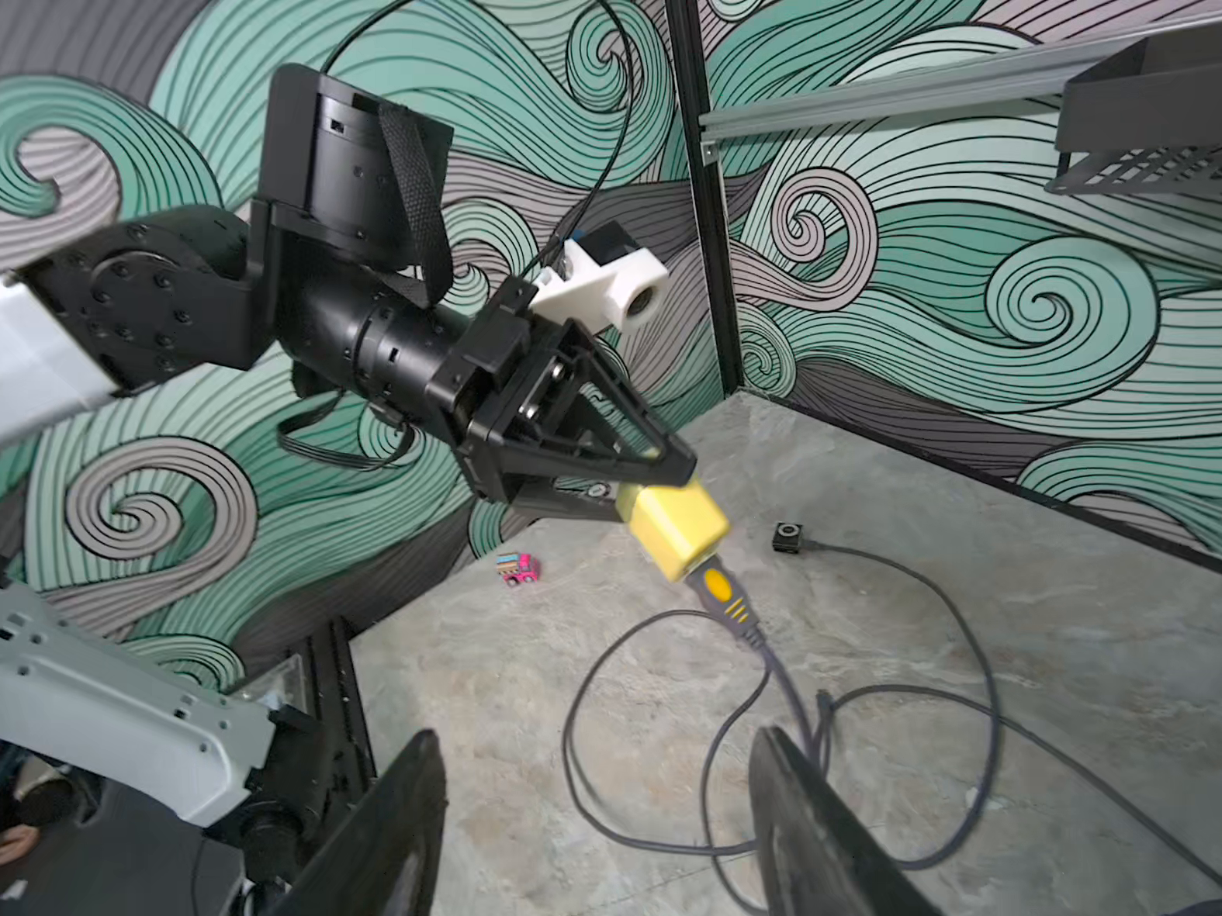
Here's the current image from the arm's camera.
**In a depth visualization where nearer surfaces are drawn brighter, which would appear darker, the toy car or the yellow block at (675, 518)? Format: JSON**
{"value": "the toy car"}

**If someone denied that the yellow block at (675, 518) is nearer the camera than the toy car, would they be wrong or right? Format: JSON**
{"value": "wrong"}

